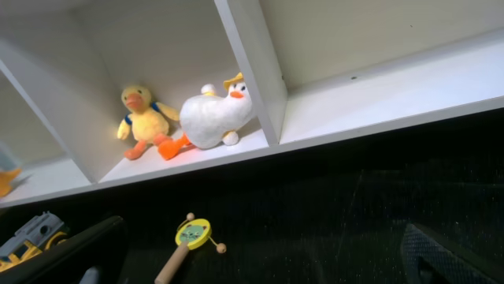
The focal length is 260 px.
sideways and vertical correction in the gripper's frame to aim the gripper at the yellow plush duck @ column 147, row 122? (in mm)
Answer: 191 millimetres left / 110 millimetres down.
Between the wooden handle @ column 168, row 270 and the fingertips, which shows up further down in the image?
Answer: The wooden handle @ column 168, row 270.
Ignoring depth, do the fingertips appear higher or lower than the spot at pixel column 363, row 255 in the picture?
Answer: Higher.
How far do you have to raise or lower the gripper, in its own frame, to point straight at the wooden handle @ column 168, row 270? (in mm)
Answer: 202 millimetres down.
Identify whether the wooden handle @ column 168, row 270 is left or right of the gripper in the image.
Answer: Left.
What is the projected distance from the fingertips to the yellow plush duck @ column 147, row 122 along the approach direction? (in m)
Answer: 0.346 metres.
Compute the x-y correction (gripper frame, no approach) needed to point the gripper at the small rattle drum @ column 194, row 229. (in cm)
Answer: 8.2 centimetres left / 20.2 centimetres down.
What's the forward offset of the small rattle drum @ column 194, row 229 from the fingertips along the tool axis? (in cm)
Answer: 18.7 centimetres.
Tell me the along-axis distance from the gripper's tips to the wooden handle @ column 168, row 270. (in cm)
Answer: 12.2 centimetres.
